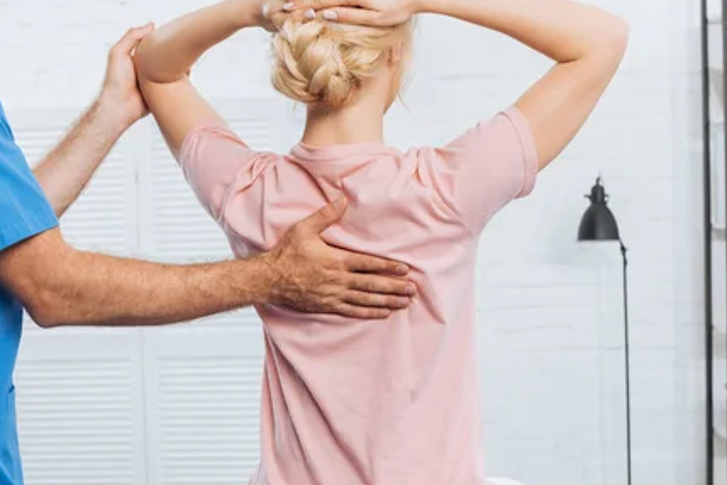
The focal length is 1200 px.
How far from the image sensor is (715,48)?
13.0 ft

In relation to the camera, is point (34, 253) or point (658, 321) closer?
point (34, 253)

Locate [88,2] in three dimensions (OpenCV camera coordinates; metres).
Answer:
(-0.94, -0.82, 4.11)

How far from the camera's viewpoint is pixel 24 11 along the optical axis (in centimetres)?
412

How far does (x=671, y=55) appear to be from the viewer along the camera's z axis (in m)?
4.06

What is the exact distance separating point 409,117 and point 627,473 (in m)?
1.42

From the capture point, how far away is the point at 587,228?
3.76 metres

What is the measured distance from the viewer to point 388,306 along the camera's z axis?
4.84 ft

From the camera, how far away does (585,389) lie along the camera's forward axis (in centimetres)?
406

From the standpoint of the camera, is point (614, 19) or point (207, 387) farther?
point (207, 387)

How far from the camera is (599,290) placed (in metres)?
4.06

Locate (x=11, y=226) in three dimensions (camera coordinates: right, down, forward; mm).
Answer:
(-383, -18, 1290)

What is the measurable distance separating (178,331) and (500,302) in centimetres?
109

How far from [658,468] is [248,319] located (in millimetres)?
1492

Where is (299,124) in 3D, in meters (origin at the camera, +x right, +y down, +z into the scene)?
(-0.21, -0.39, 3.96)

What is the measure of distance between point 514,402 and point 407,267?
2.67 metres

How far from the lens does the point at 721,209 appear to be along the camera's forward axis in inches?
156

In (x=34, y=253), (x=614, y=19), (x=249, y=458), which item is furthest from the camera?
(x=249, y=458)

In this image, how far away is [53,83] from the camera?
412cm

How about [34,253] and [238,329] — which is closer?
[34,253]

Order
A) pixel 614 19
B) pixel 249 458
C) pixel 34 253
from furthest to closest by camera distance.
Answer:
pixel 249 458 → pixel 614 19 → pixel 34 253

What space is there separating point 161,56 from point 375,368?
61 centimetres

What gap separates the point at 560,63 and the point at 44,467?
290cm
